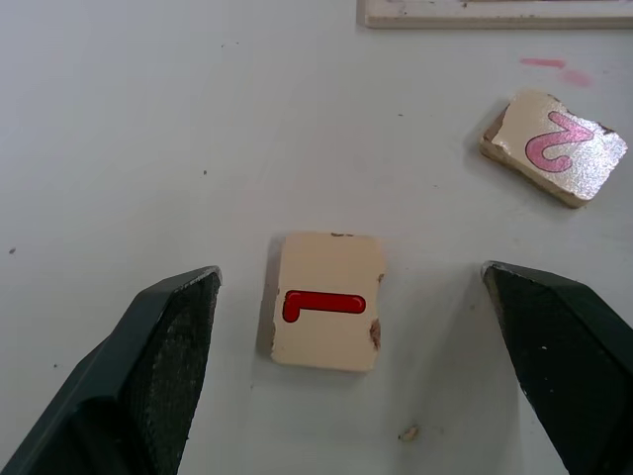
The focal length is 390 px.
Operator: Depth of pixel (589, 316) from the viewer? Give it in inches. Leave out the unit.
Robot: 2.6
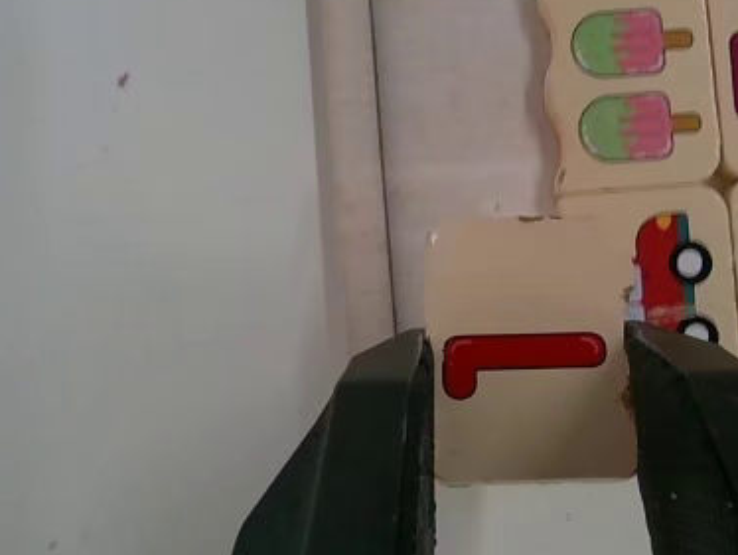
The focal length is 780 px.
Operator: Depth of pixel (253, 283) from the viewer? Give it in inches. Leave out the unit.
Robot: 5.3
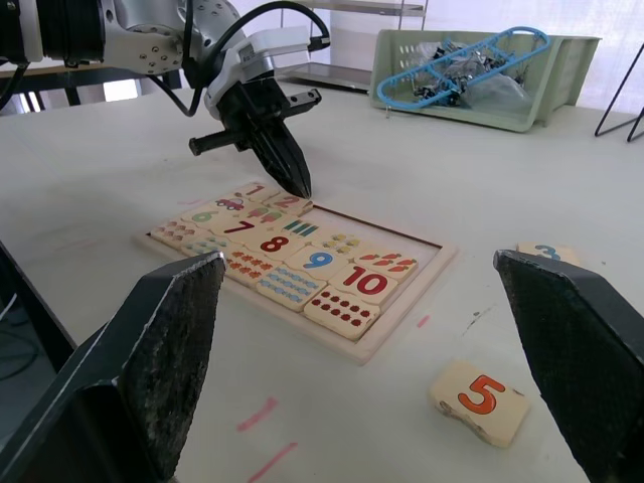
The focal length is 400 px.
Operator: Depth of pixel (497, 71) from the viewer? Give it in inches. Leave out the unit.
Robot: 23.9
